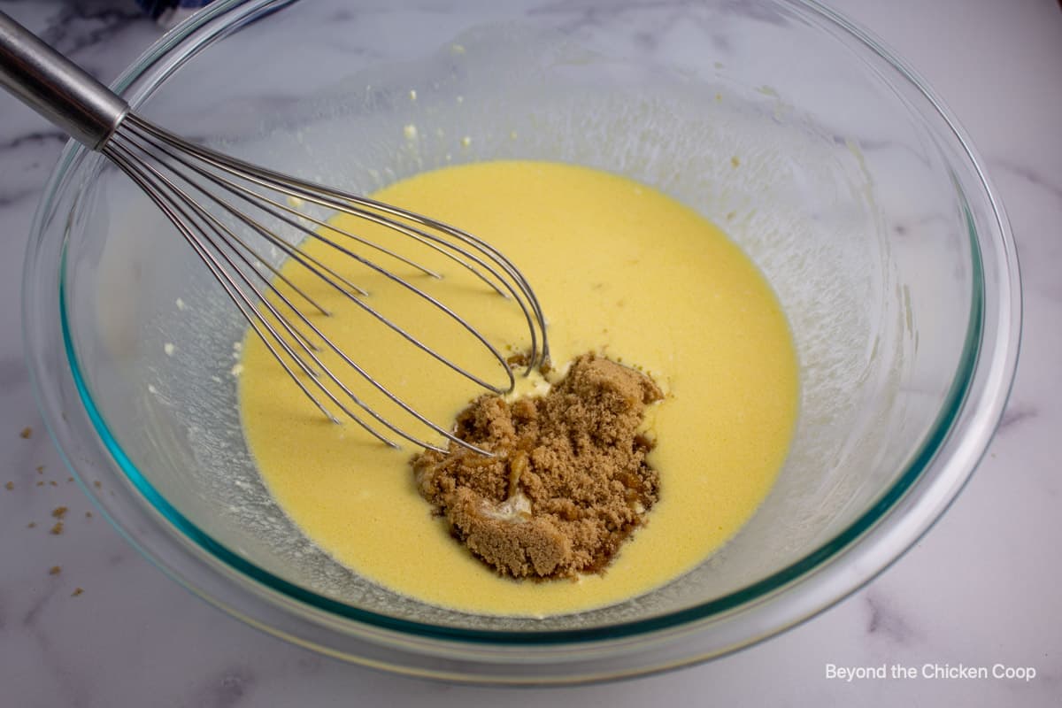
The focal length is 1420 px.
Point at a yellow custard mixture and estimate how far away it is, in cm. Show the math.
Pixel: (588, 306)
Edge pixels: (270, 484), (775, 302)
Span in pixels = sqrt((775 - 270)^2 + (484 - 302)^2) = 537 px
Real span ≈ 15.5 cm
Distance from the camera = focal length * real span / span in pixels = 1420 * 15.5 / 537 = 41.0 cm
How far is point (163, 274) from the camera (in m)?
0.403
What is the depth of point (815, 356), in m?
0.413
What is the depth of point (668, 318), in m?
0.422
